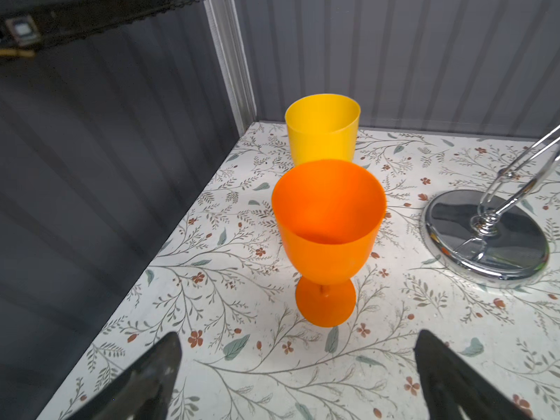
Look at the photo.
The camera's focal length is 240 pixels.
The scene depth at the point at (190, 253) is 36.5 cm.
The point at (41, 105) lies at a distance from the point at (47, 375) of about 29.1 cm.
Relative to the camera, the point at (546, 187) sits at a depth of 34.8 cm.
Of the point at (47, 375) and the point at (454, 128), the camera is closer to the point at (47, 375).
Comparing how far the point at (242, 105) and the point at (41, 105) are from the camera, the nearer is the point at (41, 105).
